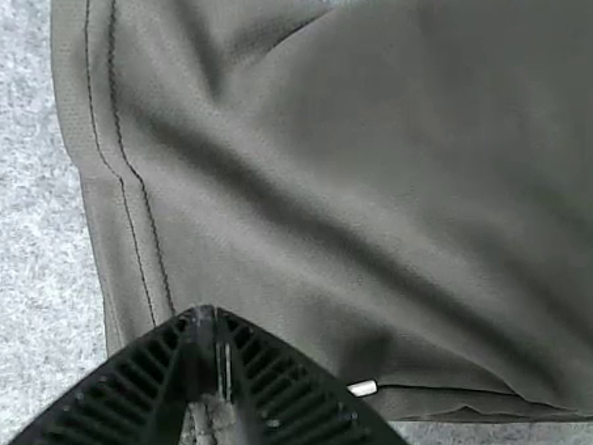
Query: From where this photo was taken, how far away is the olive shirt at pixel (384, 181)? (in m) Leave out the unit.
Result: 0.183
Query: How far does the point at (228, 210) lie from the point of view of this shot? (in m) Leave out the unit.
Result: 0.181
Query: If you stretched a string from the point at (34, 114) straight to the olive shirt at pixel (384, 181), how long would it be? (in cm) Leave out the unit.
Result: 10.9
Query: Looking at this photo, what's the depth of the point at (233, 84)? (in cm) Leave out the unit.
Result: 17.1
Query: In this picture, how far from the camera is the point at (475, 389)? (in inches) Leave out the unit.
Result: 8.1
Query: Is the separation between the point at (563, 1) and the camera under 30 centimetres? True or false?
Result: true
